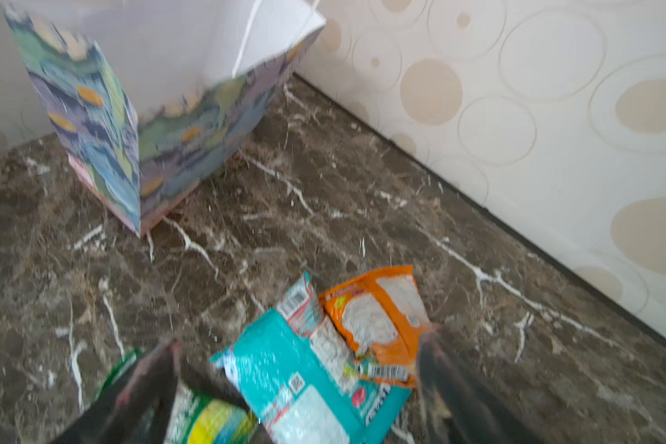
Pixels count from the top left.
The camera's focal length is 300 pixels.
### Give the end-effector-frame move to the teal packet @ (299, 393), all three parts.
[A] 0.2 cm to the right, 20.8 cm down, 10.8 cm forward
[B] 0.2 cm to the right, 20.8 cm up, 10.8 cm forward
[A]

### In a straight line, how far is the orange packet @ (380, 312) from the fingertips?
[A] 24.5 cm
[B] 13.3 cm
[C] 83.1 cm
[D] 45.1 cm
[A]

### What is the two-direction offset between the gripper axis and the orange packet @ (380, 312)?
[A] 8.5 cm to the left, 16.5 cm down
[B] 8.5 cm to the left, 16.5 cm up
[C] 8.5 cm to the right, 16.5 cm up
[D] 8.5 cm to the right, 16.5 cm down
[D]

